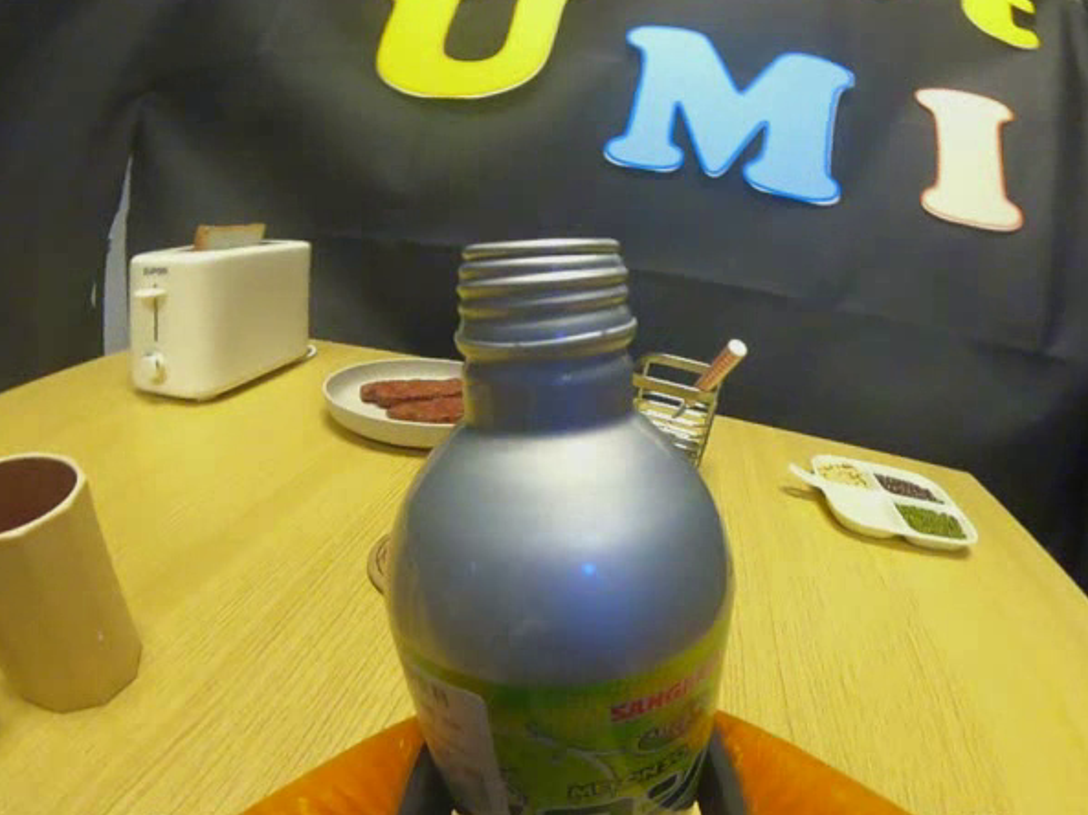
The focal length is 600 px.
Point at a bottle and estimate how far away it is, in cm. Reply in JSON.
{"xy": [560, 588], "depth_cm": 8.2}
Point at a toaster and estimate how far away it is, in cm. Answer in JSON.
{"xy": [219, 316], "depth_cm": 50.3}
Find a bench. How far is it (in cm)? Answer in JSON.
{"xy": [951, 663], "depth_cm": 28.7}
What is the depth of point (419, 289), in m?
0.807
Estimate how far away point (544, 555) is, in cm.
8.3
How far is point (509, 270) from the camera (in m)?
0.083
